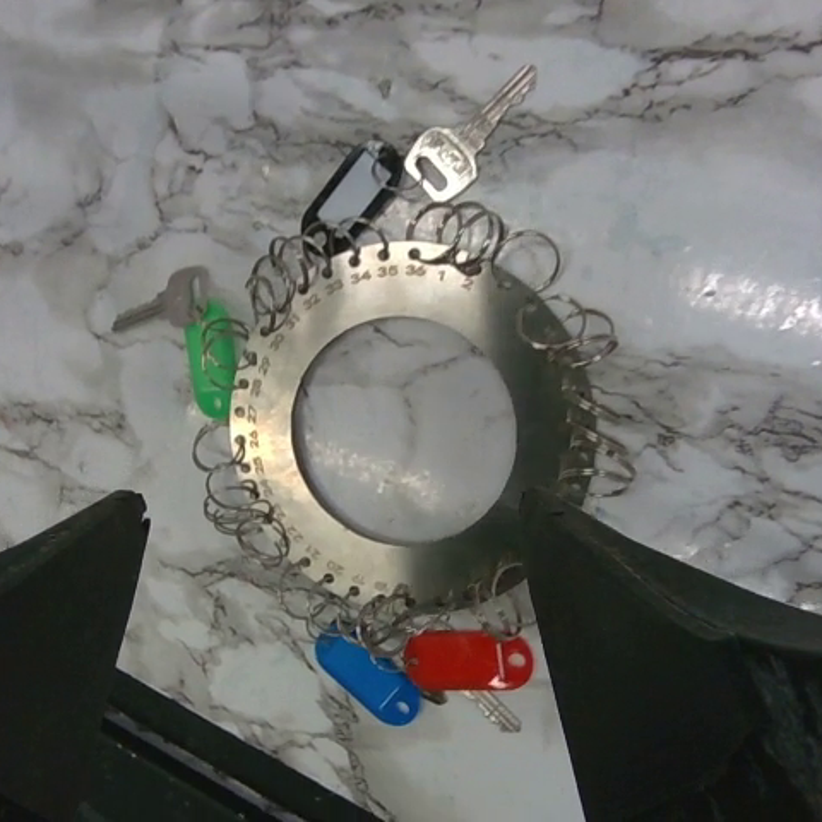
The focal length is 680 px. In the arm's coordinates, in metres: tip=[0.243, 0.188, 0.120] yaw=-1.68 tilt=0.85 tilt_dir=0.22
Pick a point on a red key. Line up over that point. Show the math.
Red key: pixel (444, 660)
Going straight down, the gripper lands at: (441, 443)
Gap right in the picture ≈ 0.001 m
Gap up in the picture ≈ -0.081 m
Picture right, in the arm's axes = (cos(yaw), sin(yaw)) = (cos(-1.68), sin(-1.68)) = (-0.109, -0.994)
Picture up, in the arm's axes = (-sin(yaw), cos(yaw)) = (0.994, -0.109)
Move = gap right × picture right + gap up × picture up = 0.001 × (-0.109, -0.994) + (-0.081) × (0.994, -0.109) = (-0.081, 0.008) m
Goal = tip + move = (0.243, 0.188) + (-0.081, 0.008) = (0.162, 0.196) m
Length of the move = √((-0.081)² + 0.008²) = 0.081 m
Lined up to begin with (within 0.02 m)? 0.081 ≥ 0.02, so no
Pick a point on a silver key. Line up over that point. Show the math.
Silver key: pixel (444, 153)
Going straight down, the gripper lands at: (441, 443)
Gap right in the picture ≈ 0.002 m
Gap up in the picture ≈ 0.105 m
Picture right, in the arm's axes = (cos(yaw), sin(yaw)) = (cos(-1.68), sin(-1.68)) = (-0.109, -0.994)
Picture up, in the arm's axes = (-sin(yaw), cos(yaw)) = (0.994, -0.109)
Move = gap right × picture right + gap up × picture up = 0.002 × (-0.109, -0.994) + 0.105 × (0.994, -0.109) = (0.104, -0.013) m
Goal = tip + move = (0.243, 0.188) + (0.104, -0.013) = (0.347, 0.175) m
Length of the move = √(0.104² + (-0.013)²) = 0.105 m
Lined up to begin with (within 0.02 m)? 0.105 ≥ 0.02, so no
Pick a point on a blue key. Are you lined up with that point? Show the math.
Blue key: pixel (372, 680)
Going straight down, the gripper lands at: (441, 443)
Gap right in the picture ≈ -0.028 m
Gap up in the picture ≈ -0.096 m
Picture right, in the arm's axes = (cos(yaw), sin(yaw)) = (cos(-1.68), sin(-1.68)) = (-0.109, -0.994)
Picture up, in the arm's axes = (-sin(yaw), cos(yaw)) = (0.994, -0.109)
Move = gap right × picture right + gap up × picture up = -0.028 × (-0.109, -0.994) + (-0.096) × (0.994, -0.109) = (-0.092, 0.038) m
Goal = tip + move = (0.243, 0.188) + (-0.092, 0.038) = (0.151, 0.226) m
Length of the move = √((-0.092)² + 0.038²) = 0.100 m
Lined up (within 0.02 m)? 0.100 ≥ 0.02, so no
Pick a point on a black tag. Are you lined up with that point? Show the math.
Black tag: pixel (360, 189)
Going straight down, the gripper lands at: (441, 443)
Gap right in the picture ≈ -0.030 m
Gap up in the picture ≈ 0.095 m
Picture right, in the arm's axes = (cos(yaw), sin(yaw)) = (cos(-1.68), sin(-1.68)) = (-0.109, -0.994)
Picture up, in the arm's axes = (-sin(yaw), cos(yaw)) = (0.994, -0.109)
Move = gap right × picture right + gap up × picture up = -0.030 × (-0.109, -0.994) + 0.095 × (0.994, -0.109) = (0.098, 0.019) m
Goal = tip + move = (0.243, 0.188) + (0.098, 0.019) = (0.341, 0.207) m
Length of the move = √(0.098² + 0.019²) = 0.100 m
Lined up (within 0.02 m)? 0.100 ≥ 0.02, so no
